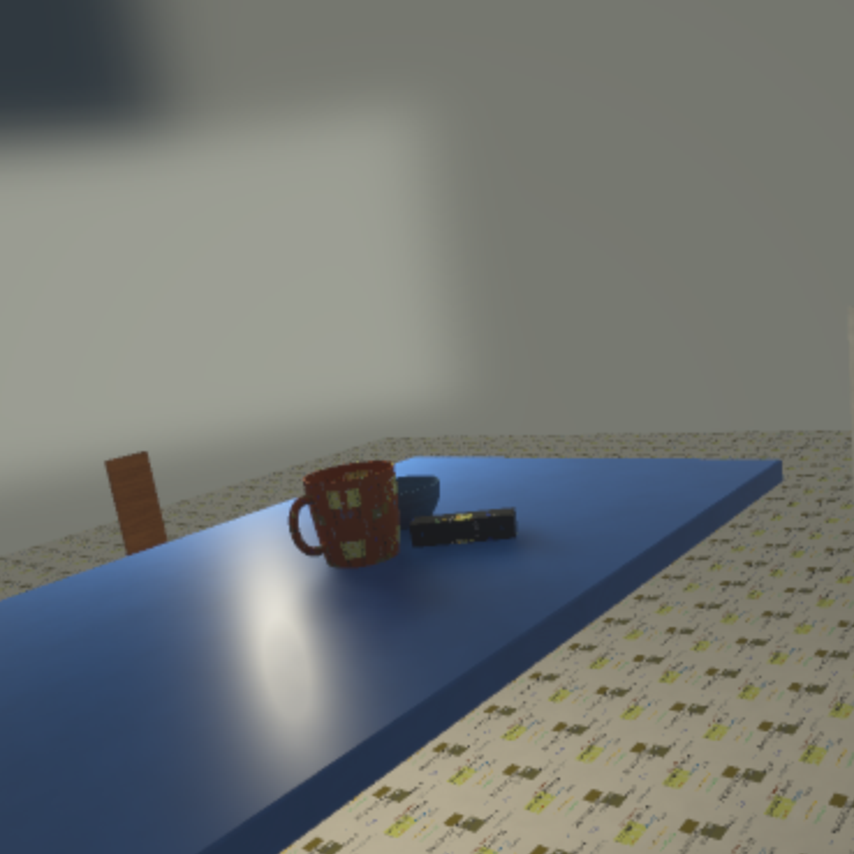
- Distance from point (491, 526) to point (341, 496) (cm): 16.0
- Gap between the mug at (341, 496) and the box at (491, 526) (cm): 1.0
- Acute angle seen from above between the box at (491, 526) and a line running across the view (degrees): 10
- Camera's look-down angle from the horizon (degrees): 8
